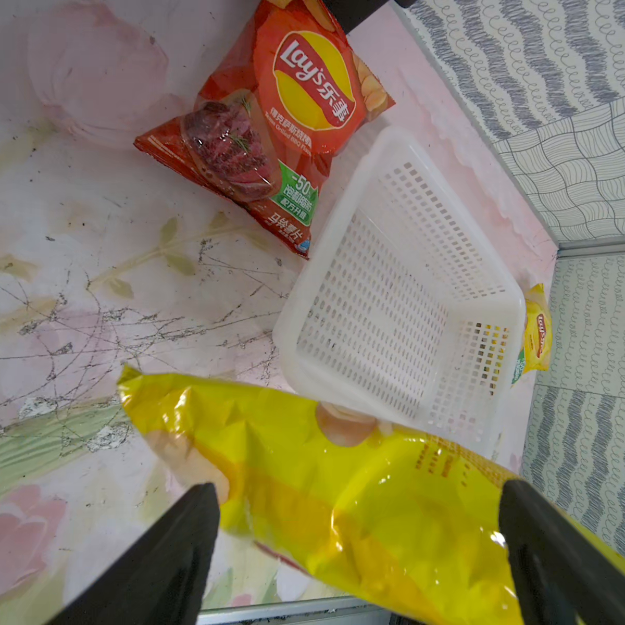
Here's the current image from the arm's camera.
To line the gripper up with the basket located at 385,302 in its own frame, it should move 0.036 metres right and 0.125 metres down.
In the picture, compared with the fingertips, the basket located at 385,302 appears higher.
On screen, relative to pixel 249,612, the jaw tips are higher.
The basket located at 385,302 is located 0.387 metres from the end effector's fingertips.
